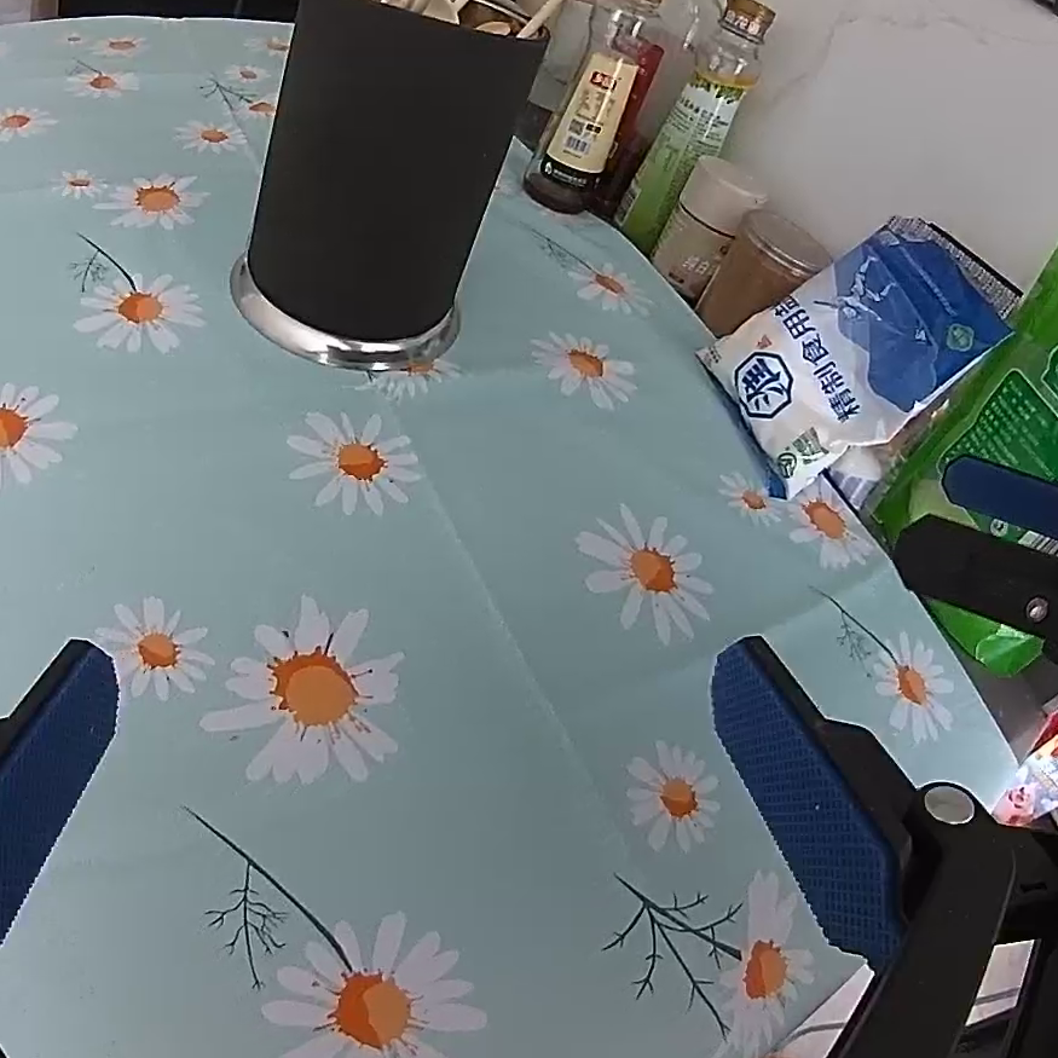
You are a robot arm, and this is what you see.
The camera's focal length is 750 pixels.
Operator: Would the centre of the photo get closer to the green sugar bag near <1044, 392> if the green sugar bag near <1044, 392> were nudged slightly leftward?
Robot: Yes
Operator: With the camera turning rightward, would whatever is at the centre of the current view leave the shot earlier or later than the green sugar bag near <1044, 392>?
Robot: Earlier
